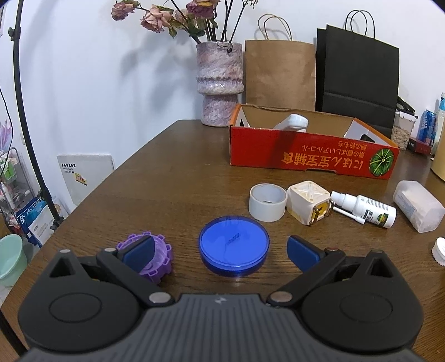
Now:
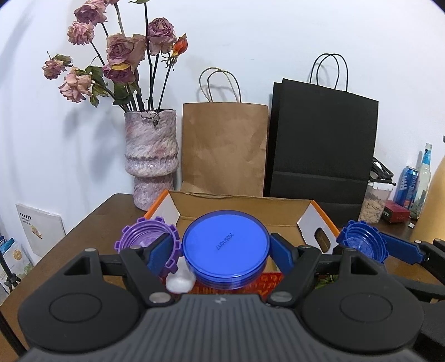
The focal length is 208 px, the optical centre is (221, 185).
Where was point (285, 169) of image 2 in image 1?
[333, 91]
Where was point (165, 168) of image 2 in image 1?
[236, 87]
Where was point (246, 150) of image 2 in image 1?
[301, 77]
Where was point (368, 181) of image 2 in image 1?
[395, 110]
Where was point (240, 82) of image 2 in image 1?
[291, 27]
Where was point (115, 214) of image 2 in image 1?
[187, 130]
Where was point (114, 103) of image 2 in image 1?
[190, 35]
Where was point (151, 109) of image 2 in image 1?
[225, 40]
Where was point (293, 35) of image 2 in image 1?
out of view
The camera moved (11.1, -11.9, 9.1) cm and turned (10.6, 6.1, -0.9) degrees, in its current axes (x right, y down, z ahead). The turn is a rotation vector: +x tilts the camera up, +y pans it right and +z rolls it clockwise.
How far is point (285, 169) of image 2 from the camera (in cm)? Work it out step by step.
Same point in image 1: (333, 91)
Lens distortion: too large to triangulate
Estimated depth ≈ 42.6 cm
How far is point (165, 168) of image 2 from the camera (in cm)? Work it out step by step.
Same point in image 1: (236, 87)
Lens distortion: too large to triangulate
Estimated depth ≈ 44.9 cm
